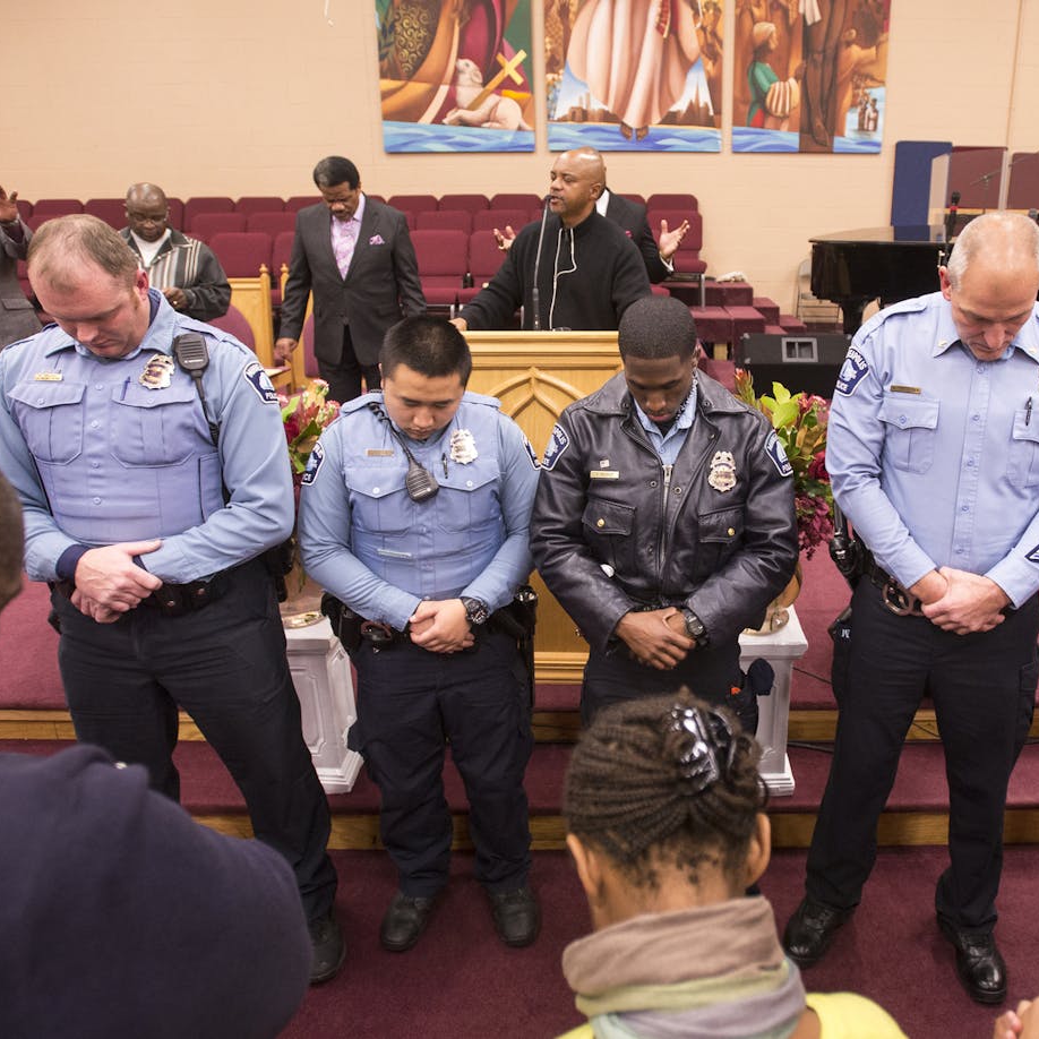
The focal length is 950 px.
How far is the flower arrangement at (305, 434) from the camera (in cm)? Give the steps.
Edges: (283, 395), (299, 482)
Physical size: about 28.3 cm
Apparent size = sqrt((299 - 283)^2 + (482 - 395)^2) = 88 px
Depth = focal length * physical size / apparent size = 950 * 28.3 / 88 = 305.5 cm
